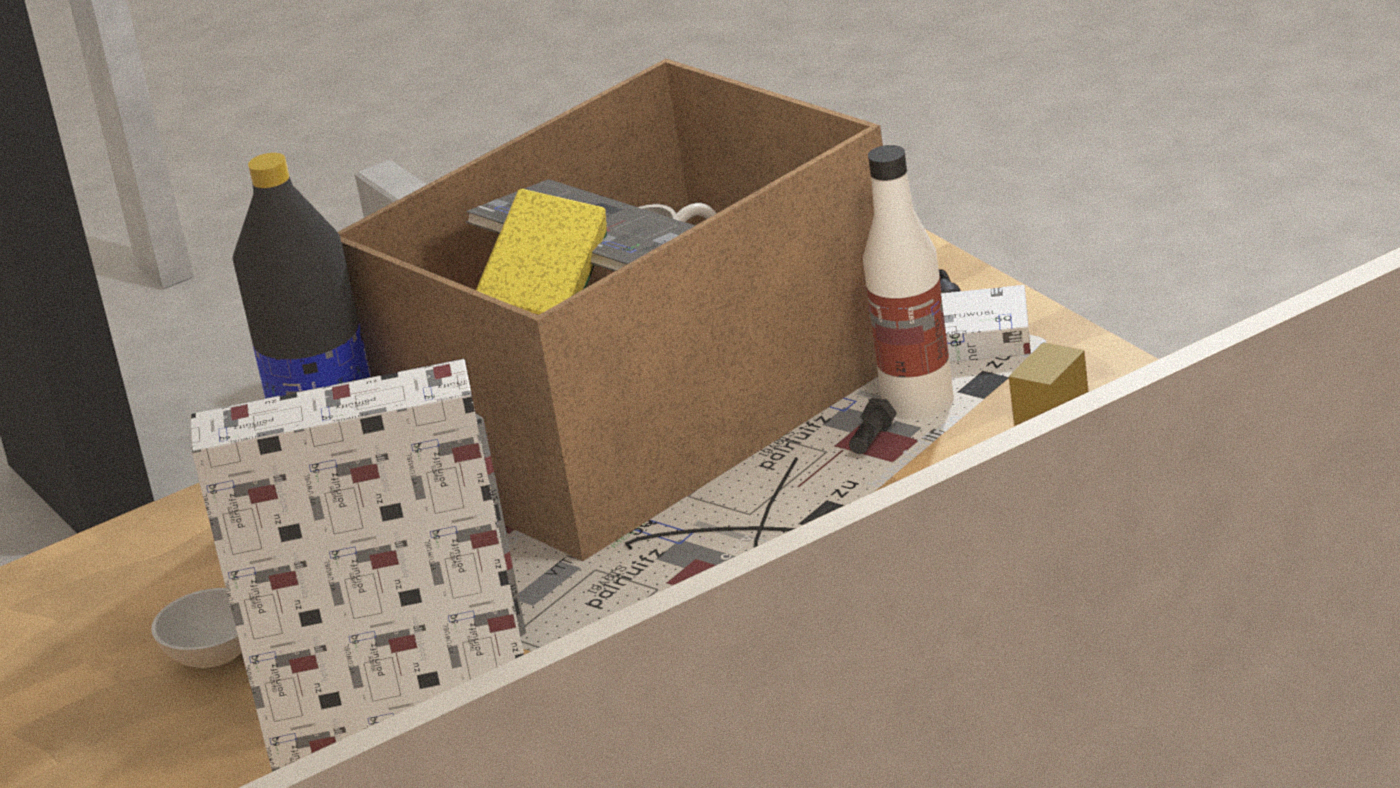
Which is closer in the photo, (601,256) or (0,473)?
(601,256)

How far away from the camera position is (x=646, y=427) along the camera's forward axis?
9.100ft

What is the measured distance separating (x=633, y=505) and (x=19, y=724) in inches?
20.04

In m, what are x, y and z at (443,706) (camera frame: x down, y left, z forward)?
(0.186, 0.153, 2.078)

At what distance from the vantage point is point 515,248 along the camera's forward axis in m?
2.780

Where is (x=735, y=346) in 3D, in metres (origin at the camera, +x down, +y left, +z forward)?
(-0.038, -0.029, 2.819)

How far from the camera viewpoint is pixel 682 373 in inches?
109.65

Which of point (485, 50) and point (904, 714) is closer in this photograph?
point (904, 714)

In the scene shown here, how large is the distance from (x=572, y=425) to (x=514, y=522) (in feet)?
0.456

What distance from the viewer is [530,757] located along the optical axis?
2.119 metres

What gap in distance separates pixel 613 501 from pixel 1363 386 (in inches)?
25.63

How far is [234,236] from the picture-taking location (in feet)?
16.366

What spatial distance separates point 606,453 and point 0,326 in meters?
1.700

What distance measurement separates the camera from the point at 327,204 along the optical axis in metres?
5.036

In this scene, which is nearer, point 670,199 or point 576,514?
point 576,514

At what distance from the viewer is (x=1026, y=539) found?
89.64 inches

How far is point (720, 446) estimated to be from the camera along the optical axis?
284.0cm
